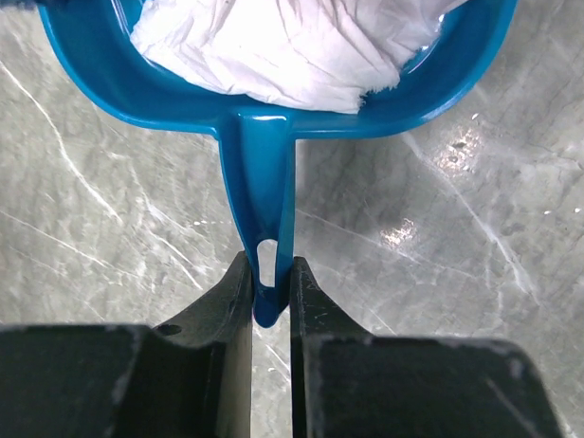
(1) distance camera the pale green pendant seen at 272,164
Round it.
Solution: I can't spot any pale green pendant.
